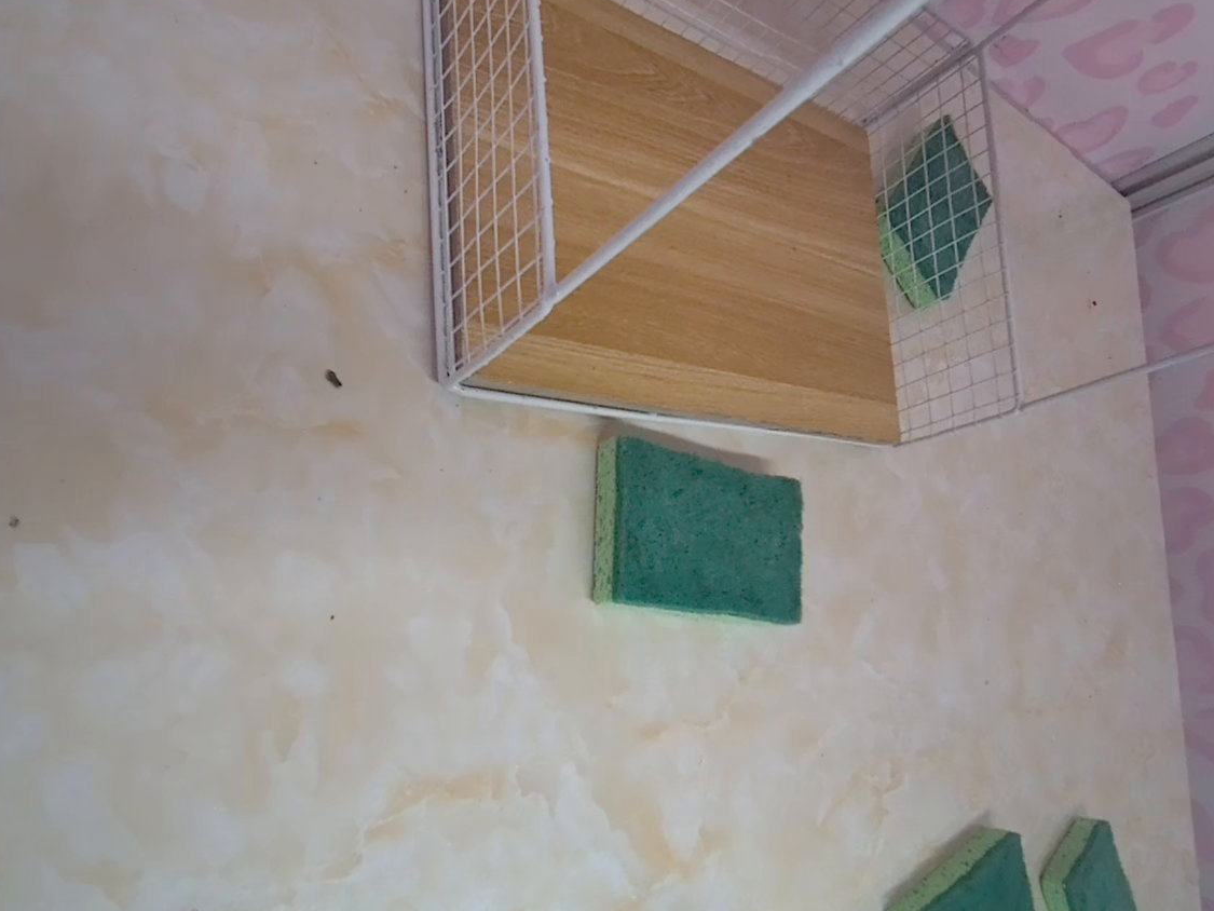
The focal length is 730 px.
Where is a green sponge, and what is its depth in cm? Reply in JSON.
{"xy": [695, 536], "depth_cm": 32.8}
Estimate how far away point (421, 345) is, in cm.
29.0
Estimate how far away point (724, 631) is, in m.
0.359
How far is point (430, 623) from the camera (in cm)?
27.8
